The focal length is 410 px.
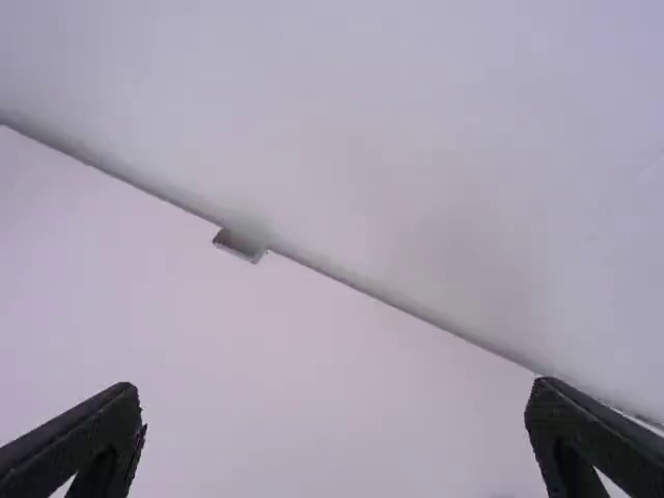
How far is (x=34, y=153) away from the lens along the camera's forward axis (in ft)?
1.72

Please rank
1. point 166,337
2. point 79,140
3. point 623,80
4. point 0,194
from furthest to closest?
point 79,140 → point 0,194 → point 166,337 → point 623,80

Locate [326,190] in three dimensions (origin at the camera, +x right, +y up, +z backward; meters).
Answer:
(-0.008, 0.072, -0.460)

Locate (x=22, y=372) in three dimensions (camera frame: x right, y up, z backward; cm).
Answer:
(-28.1, -10.8, -36.4)

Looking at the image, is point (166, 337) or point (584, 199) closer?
point (584, 199)

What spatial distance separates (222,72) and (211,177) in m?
0.14

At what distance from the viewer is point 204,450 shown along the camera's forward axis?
0.36 metres

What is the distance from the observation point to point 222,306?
1.506 ft

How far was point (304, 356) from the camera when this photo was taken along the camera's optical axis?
0.45 m

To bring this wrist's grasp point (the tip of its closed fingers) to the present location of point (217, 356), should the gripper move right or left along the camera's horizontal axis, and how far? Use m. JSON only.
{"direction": "left", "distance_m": 0.121}

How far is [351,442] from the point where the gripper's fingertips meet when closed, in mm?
343

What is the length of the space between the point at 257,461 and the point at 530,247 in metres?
0.34

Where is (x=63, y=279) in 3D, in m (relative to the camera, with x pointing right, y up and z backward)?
(-0.287, -0.027, -0.429)

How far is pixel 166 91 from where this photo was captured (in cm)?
44.8

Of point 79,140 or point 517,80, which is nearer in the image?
point 517,80

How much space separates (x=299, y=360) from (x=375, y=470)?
132 mm

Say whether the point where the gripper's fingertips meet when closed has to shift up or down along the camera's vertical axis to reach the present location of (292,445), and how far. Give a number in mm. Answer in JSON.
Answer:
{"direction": "down", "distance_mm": 148}

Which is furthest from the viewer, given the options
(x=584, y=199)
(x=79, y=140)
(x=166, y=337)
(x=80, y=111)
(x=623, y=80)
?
(x=79, y=140)

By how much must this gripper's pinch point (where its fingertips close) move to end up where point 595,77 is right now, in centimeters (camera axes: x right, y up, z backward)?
(19.5, 16.7, -20.6)

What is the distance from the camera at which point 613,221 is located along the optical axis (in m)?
0.37

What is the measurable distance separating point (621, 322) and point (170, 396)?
47.6 centimetres

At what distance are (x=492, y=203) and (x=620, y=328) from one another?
212mm

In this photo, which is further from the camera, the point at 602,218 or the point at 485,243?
the point at 485,243

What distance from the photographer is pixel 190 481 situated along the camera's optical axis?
34.6 centimetres

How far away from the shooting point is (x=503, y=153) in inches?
14.26

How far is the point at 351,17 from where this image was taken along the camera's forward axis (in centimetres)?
33.3

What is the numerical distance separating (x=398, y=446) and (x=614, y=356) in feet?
0.92
